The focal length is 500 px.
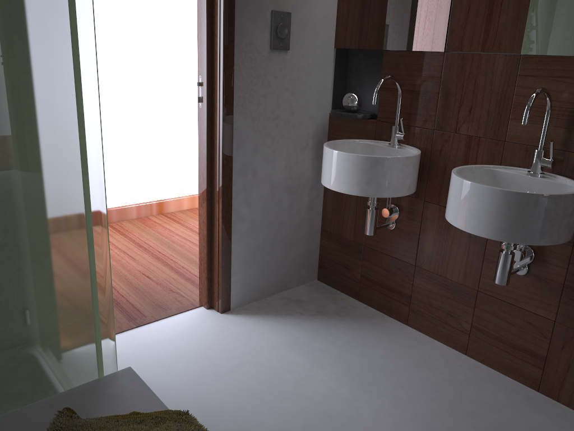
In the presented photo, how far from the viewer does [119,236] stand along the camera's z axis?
337 centimetres

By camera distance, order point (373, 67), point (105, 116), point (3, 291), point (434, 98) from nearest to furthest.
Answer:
point (3, 291), point (434, 98), point (373, 67), point (105, 116)

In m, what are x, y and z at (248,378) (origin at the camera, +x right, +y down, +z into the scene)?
(-0.15, 0.65, 1.98)

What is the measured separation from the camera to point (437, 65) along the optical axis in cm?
207

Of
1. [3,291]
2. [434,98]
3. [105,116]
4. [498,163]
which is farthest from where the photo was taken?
[105,116]

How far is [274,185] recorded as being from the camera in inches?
97.1

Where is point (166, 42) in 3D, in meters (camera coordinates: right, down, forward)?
(-0.86, -1.24, 3.55)

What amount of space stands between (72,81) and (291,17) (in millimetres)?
1469

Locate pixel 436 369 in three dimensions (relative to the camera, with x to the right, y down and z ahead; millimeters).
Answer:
(632, 649, 2096)

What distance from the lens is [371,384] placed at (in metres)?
1.98

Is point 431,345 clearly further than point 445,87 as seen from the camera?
Yes

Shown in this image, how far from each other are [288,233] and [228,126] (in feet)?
2.30

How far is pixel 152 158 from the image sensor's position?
3.72 m

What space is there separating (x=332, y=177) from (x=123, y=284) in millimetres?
1353

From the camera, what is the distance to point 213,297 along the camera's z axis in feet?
8.11

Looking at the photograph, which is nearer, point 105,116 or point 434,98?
point 434,98

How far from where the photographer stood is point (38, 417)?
108 cm

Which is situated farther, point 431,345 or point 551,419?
point 431,345

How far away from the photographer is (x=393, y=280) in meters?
2.44

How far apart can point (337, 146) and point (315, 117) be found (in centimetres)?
32

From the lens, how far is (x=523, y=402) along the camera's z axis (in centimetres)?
192

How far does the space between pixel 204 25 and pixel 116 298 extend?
140 centimetres

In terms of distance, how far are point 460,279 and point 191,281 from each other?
56.2 inches
